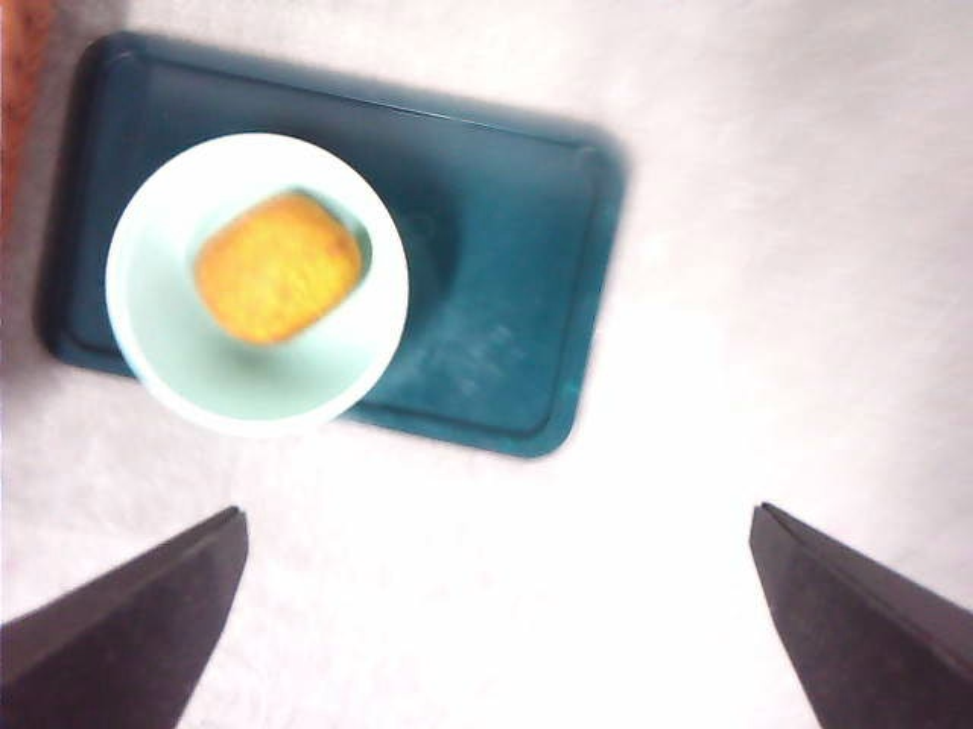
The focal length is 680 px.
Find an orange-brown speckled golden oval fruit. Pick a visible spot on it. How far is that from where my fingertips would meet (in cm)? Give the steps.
Where the fingertips would meet: pixel (504, 527), depth: about 12.3 cm
Orange-brown speckled golden oval fruit: pixel (271, 272), depth: about 29.4 cm
Ahead = object depth - fingertip depth = 29.4 - 12.3 = 17.1 cm
Right of the fingertips: about -9.8 cm
Down from the fingertips: about -6.8 cm
Straight-line distance = sqrt(ahead^2 + right^2 + down^2) = sqrt(17.1^2 + (-9.8)^2 + (-6.8)^2) = 20.8 cm
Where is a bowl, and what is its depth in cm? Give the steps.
Position in the image: (237, 388)
Edge pixels: (256, 134), (256, 435)
Span in the image = 435 - 134 = 301 px
Physical span: about 12.2 cm
Depth = focal length * physical span / span in the image = 680 * 12.2 / 301 = 27.6 cm
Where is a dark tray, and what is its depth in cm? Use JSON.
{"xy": [502, 198], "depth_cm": 33.3}
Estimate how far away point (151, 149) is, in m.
0.33
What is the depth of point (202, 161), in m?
0.28
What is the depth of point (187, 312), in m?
0.31
